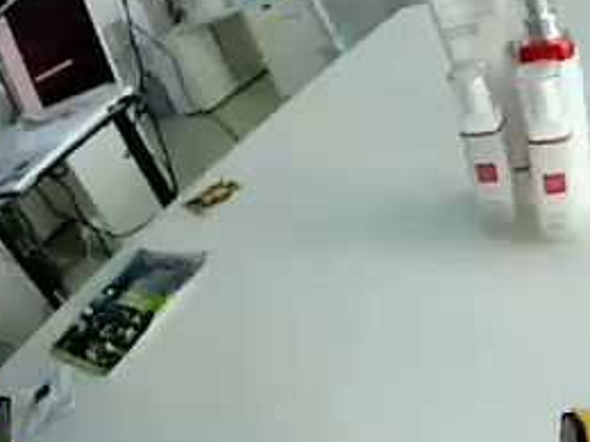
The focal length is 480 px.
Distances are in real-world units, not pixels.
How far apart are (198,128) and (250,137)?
9.562 ft

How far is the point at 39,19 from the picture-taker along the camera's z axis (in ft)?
2.195

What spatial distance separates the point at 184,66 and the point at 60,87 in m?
2.963

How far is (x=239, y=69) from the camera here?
3.776 m

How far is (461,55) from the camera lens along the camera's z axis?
288 millimetres

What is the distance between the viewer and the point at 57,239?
223.3 centimetres

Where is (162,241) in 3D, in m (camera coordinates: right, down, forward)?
(-0.148, 0.024, 0.525)

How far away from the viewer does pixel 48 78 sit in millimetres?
740

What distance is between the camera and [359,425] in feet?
0.804

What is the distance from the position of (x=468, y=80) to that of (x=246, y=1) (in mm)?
2964

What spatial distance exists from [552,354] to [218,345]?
0.228 meters

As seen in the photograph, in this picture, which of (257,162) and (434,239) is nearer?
(434,239)

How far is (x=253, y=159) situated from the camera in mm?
615

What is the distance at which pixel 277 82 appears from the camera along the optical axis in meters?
3.130

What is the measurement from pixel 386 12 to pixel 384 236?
101.0 cm

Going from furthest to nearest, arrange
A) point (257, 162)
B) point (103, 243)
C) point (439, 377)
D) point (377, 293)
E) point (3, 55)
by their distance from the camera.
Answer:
1. point (103, 243)
2. point (3, 55)
3. point (257, 162)
4. point (377, 293)
5. point (439, 377)

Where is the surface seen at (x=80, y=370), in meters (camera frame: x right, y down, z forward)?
(-0.186, 0.134, 0.376)

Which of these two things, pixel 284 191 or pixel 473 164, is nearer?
pixel 473 164

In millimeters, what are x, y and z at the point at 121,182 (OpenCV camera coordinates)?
(-725, -156, 1913)

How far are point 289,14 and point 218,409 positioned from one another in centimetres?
270.0

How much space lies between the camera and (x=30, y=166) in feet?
1.890

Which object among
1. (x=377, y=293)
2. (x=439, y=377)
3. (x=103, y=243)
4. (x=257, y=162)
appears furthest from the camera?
(x=103, y=243)

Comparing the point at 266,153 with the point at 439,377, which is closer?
the point at 439,377
